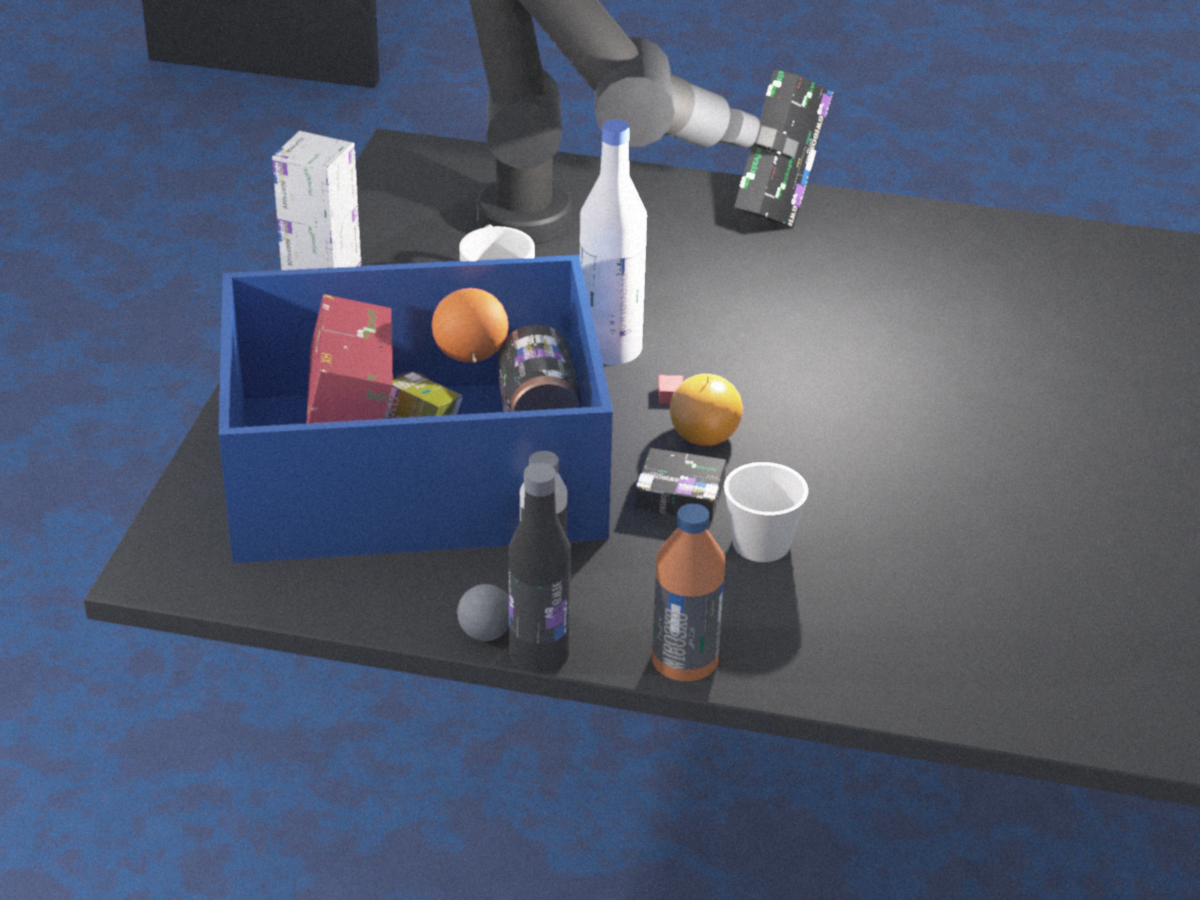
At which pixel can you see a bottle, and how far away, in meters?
(614, 251), 2.499 meters

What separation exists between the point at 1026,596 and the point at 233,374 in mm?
875

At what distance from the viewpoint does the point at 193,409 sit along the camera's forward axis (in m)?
3.674

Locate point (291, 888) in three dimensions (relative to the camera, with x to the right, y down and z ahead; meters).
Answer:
(-0.403, 0.573, 2.848)

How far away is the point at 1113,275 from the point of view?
2.773 m

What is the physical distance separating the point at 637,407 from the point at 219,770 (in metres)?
0.895

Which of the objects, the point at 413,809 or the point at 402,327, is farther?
the point at 413,809

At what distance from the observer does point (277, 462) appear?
2.222 meters

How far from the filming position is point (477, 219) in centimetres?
283.5

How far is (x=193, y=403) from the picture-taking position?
12.098 ft

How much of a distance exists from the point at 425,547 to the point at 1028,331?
83.2 centimetres

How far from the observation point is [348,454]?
87.69 inches

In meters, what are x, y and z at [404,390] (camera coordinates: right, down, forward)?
(-0.208, -0.063, 2.312)

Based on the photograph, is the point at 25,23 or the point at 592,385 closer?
the point at 592,385

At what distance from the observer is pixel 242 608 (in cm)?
224.0

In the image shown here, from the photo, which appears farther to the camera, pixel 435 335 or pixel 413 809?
pixel 413 809

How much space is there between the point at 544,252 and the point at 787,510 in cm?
67.0

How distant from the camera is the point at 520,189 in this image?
2778 millimetres
